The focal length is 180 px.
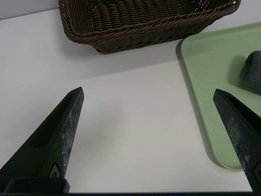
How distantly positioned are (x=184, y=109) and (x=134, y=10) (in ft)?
0.829

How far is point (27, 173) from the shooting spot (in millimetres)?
63

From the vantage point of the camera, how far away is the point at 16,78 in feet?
1.267

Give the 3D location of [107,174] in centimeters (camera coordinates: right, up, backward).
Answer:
(-4.0, -13.0, -30.0)

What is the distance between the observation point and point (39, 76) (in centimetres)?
38.2

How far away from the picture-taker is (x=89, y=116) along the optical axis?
1.114 feet

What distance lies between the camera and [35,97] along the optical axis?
36.5 cm

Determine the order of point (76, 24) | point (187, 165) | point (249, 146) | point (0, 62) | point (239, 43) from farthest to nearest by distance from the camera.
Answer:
point (0, 62)
point (239, 43)
point (76, 24)
point (187, 165)
point (249, 146)

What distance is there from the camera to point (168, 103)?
33.3cm

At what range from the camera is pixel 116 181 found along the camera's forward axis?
0.967ft

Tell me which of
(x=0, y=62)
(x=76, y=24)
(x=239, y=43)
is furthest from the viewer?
(x=0, y=62)

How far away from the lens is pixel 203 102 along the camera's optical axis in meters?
0.324

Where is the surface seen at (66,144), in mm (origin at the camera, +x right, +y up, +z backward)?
(-33, -24, -91)

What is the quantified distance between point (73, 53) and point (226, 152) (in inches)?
14.30

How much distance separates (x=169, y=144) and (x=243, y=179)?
0.423 feet

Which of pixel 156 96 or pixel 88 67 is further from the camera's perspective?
pixel 88 67

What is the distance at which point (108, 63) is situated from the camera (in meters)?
0.376

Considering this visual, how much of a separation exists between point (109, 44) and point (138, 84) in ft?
0.309

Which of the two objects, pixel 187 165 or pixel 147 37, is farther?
pixel 147 37

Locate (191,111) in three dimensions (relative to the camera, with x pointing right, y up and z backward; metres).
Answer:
(0.113, -0.025, -0.323)

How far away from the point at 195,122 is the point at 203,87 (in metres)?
0.071

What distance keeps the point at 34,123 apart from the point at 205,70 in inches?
13.90

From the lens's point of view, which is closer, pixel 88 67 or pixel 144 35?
pixel 144 35
